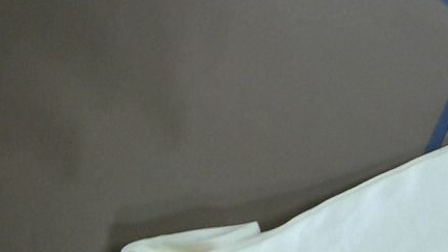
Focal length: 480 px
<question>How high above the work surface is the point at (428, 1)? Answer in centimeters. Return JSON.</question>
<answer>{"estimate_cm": 0.0}</answer>
